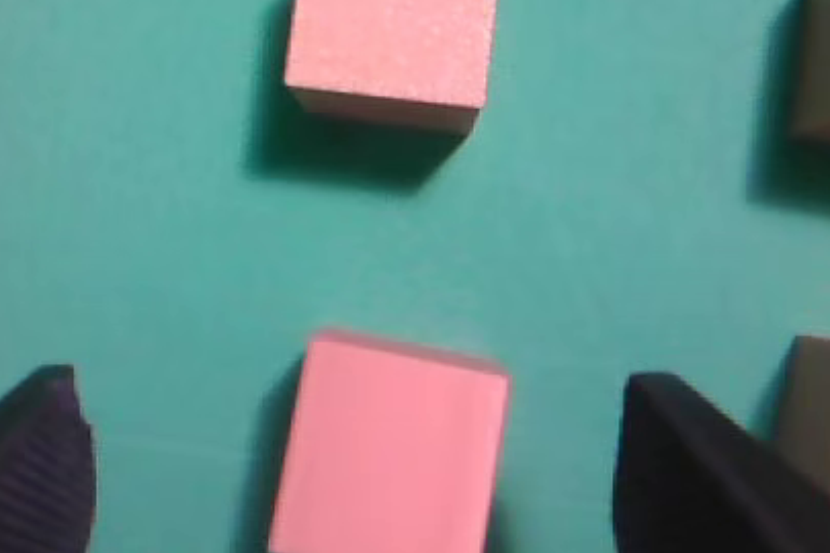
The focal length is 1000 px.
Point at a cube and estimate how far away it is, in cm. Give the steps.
Position in the image: (388, 461)
Edges: (287, 443), (494, 484)
Size in pixels = √((494 - 287)² + (484 - 443)²) = 211 px
Actual size ≈ 3.0 cm
Depth = focal length × actual size / size in pixels = 1000 × 3.0 / 211 = 14.2 cm
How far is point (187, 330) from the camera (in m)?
0.177
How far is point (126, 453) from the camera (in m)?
0.175
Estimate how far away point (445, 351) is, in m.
0.170
